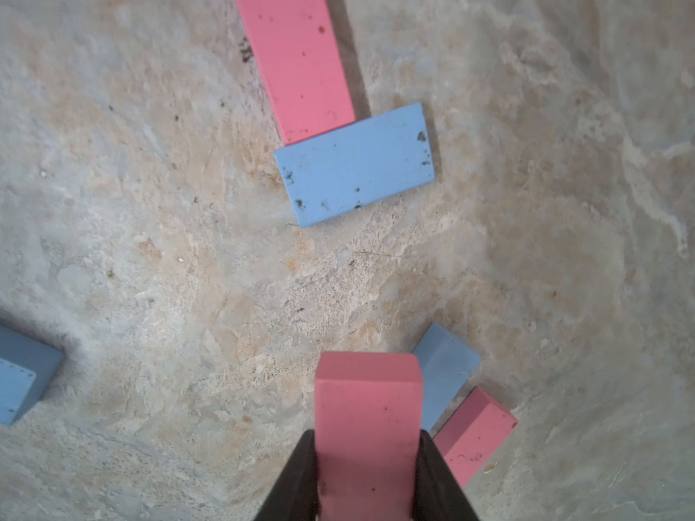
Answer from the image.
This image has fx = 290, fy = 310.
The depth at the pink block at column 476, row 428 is 0.164 m.
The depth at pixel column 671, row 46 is 0.143 m.
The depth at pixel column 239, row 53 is 0.118 m.
